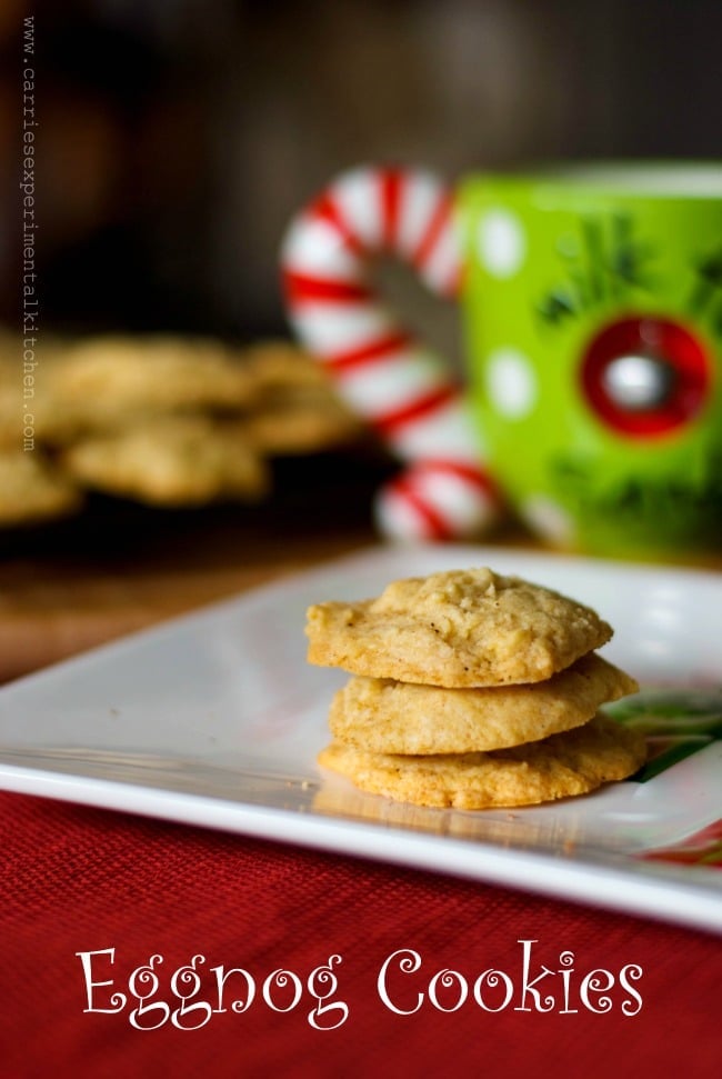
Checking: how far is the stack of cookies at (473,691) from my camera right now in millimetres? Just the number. 373
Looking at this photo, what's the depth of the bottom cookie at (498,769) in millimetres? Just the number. 368
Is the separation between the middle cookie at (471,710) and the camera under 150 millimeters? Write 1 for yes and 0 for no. 0
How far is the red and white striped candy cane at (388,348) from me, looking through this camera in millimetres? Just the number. 584
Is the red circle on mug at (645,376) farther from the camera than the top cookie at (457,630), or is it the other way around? red circle on mug
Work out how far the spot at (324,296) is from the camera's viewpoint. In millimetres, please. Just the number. 575
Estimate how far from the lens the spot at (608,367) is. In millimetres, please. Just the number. 533
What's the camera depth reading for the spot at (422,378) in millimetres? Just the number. 586
